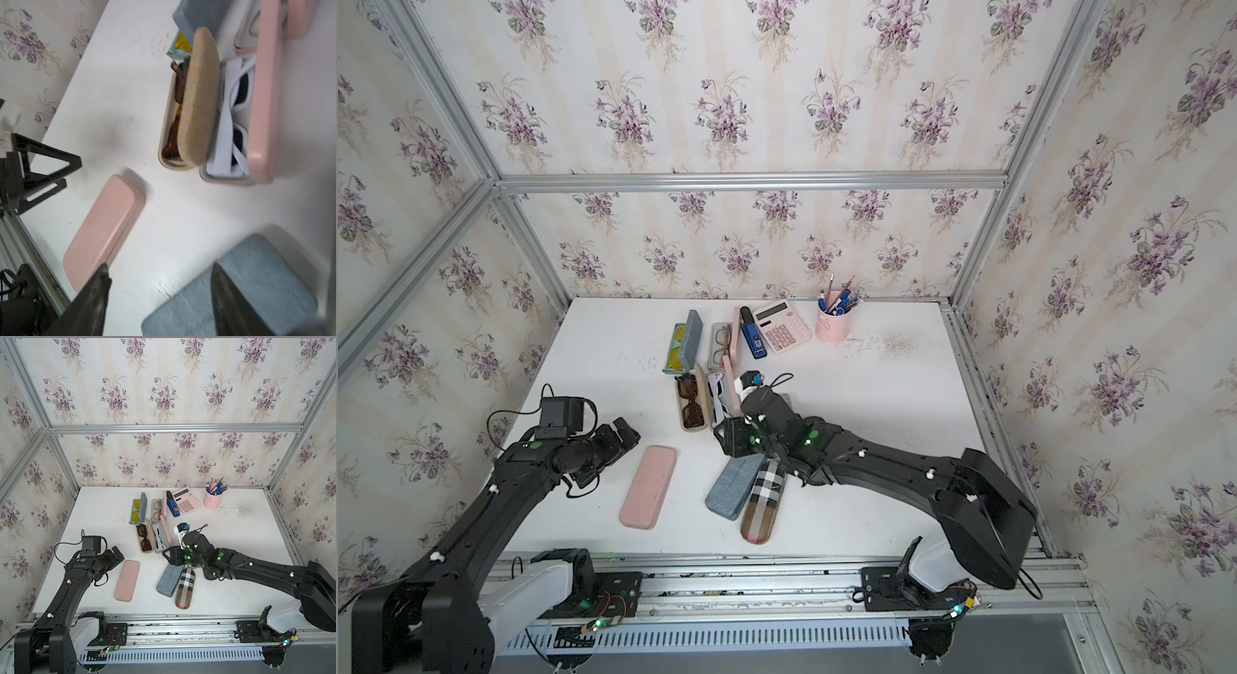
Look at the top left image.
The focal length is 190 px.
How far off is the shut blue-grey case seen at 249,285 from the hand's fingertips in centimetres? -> 11.6
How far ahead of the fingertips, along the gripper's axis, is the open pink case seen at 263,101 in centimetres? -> 10.0
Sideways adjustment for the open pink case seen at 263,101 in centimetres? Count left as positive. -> -8.9
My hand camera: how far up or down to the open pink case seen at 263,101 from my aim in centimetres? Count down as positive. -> -6.3
